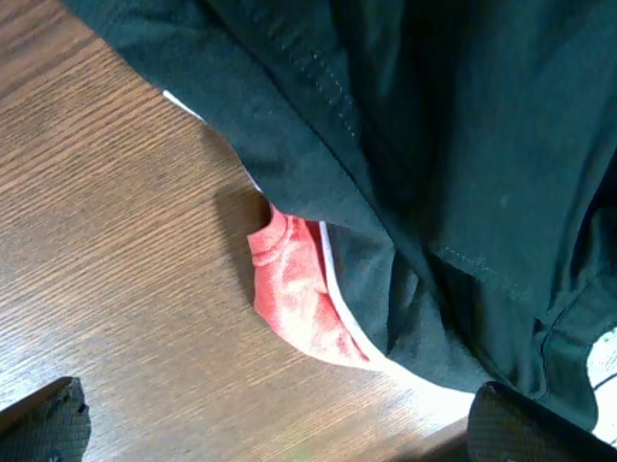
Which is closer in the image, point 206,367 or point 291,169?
point 291,169

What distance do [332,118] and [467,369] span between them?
0.142 m

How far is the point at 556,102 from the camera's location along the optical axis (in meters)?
0.175

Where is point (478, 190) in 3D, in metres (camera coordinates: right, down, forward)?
(0.061, -0.014, 0.169)

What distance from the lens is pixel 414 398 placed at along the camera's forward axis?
292 mm

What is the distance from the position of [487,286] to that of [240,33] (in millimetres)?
139

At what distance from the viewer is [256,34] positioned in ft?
0.528

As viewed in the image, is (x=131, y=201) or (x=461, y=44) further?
(x=131, y=201)

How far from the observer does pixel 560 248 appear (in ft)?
0.714

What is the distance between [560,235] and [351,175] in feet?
0.342

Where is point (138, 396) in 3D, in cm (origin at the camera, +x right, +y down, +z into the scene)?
(-9.0, 8.7, 23.6)

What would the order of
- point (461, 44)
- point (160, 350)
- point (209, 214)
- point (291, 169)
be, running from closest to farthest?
point (461, 44)
point (291, 169)
point (209, 214)
point (160, 350)

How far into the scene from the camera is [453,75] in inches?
6.10

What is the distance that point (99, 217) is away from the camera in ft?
0.628

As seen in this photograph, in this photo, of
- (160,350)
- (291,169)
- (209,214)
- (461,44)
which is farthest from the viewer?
(160,350)

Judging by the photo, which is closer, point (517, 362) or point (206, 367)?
point (517, 362)

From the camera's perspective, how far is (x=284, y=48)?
6.42 inches

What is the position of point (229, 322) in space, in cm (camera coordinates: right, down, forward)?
(-4.1, 4.6, 23.1)

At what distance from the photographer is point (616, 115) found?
0.193m

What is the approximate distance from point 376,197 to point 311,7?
0.247 ft

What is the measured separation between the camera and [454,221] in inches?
6.72

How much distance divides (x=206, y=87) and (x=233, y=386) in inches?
6.32

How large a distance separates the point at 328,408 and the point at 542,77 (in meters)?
0.207
